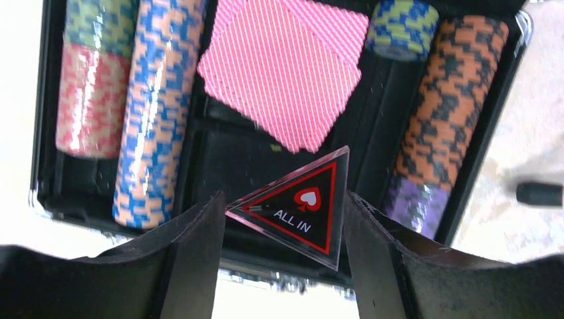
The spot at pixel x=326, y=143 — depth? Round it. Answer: Approximately 21 centimeters.
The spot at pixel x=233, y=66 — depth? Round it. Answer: Approximately 19 centimeters.
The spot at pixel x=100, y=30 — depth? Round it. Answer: Approximately 17 centimeters.
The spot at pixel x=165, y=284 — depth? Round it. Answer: Approximately 7 centimeters.
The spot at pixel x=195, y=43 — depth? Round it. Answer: Approximately 18 centimeters.
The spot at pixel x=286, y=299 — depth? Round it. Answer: Approximately 25 centimeters.
